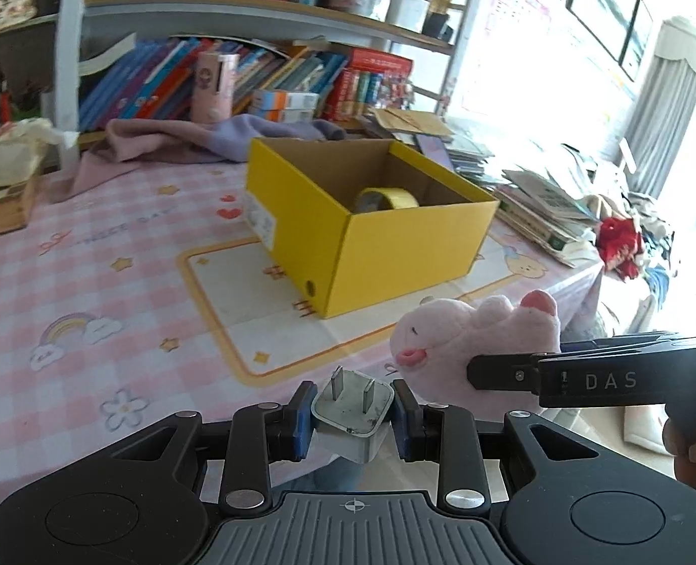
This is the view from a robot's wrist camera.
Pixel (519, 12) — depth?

1239 millimetres

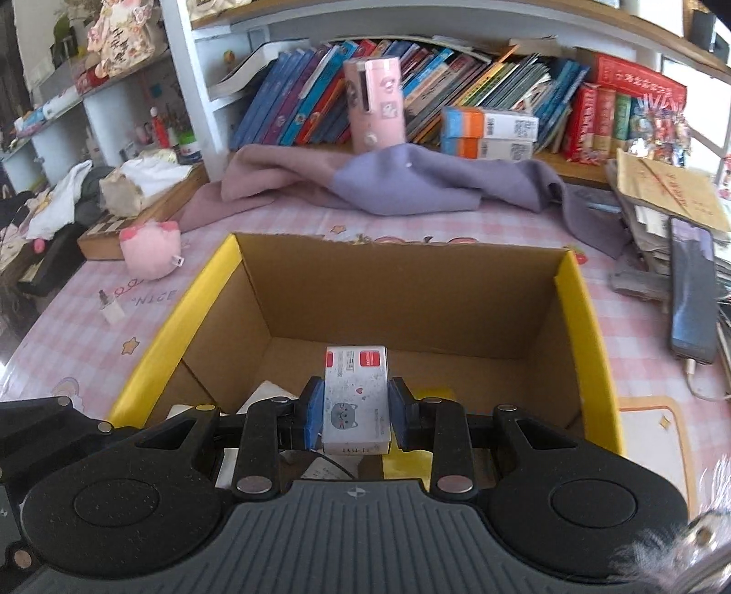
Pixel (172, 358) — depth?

181 millimetres

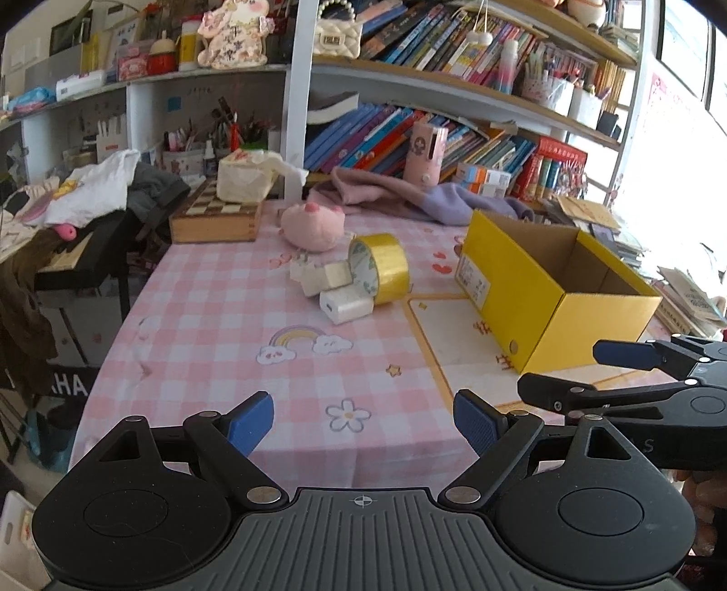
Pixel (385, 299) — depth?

412 millimetres

